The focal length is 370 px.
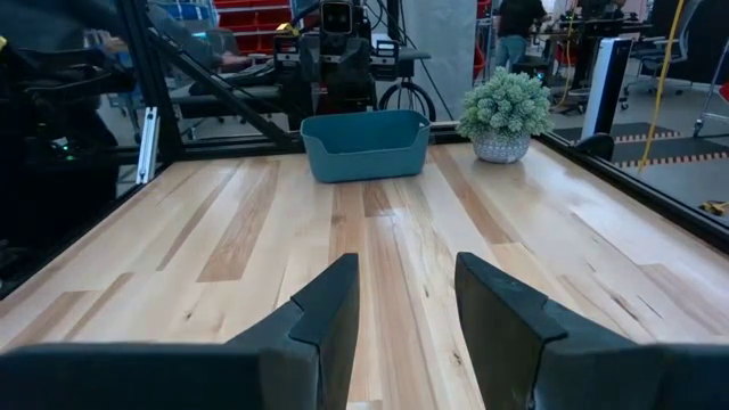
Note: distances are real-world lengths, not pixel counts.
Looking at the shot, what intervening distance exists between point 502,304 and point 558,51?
3.96 m

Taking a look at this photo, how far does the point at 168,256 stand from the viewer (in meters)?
0.42

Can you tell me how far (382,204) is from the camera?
517 millimetres

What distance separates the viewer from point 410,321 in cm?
30.9

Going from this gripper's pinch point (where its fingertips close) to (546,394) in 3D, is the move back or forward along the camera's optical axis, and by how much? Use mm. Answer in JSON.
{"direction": "back", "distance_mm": 51}

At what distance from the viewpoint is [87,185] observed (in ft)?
2.37

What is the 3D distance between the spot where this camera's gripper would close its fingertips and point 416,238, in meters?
0.32

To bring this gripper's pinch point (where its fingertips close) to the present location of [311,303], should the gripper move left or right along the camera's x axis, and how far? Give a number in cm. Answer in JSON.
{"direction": "left", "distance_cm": 2.2}

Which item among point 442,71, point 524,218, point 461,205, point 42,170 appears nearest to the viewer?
point 524,218

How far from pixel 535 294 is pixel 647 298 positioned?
32.4cm

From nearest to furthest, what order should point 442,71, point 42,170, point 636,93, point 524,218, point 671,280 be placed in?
point 671,280 → point 524,218 → point 42,170 → point 442,71 → point 636,93

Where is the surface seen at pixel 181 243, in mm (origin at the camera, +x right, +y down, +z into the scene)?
(-226, 42, 444)

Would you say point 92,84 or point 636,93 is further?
point 636,93

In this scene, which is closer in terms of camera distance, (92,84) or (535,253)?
(535,253)

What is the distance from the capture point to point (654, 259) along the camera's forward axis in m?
0.37

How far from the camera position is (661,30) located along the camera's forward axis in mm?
3213

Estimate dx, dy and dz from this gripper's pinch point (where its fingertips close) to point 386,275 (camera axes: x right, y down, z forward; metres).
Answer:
(0.007, 0.048, 0.260)

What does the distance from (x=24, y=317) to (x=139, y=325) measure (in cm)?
11.6

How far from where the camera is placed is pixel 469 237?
16.81 inches

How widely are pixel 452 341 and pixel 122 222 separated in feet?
1.53

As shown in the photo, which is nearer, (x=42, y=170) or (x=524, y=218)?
(x=524, y=218)

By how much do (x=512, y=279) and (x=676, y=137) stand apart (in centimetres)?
372.2

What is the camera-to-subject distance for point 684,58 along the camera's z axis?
3.03 metres

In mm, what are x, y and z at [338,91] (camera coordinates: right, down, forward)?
(-56, -216, 682)

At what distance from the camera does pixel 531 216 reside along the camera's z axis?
462mm

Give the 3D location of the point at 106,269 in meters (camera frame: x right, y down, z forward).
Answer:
(-0.287, 0.066, 0.400)

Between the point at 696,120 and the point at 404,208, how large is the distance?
387.6 centimetres
